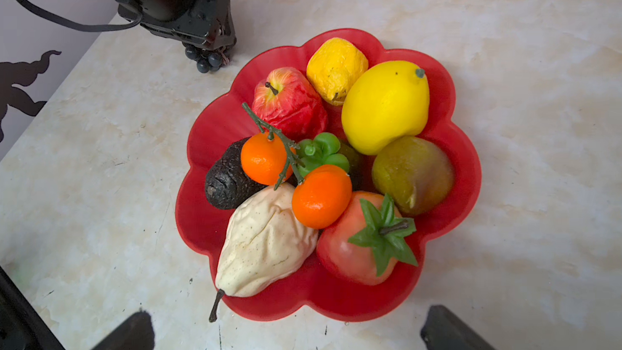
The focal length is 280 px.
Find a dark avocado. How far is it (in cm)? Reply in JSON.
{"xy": [225, 184], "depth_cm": 23.4}
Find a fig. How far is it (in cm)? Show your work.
Position in the image: (411, 173)
Edges: (391, 196), (439, 148)
Size in pixels = sqrt((439 - 391)**2 + (196 - 148)**2) = 68 px
Actual size ~ 4.7 cm
Depth = focal length * actual size / size in pixels = 280 * 4.7 / 68 = 19.4 cm
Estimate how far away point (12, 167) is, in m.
0.486
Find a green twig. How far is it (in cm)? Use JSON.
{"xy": [267, 127], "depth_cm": 21.5}
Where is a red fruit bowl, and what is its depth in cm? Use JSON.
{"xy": [202, 223], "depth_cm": 25.9}
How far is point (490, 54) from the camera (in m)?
0.278
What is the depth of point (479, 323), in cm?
19.6
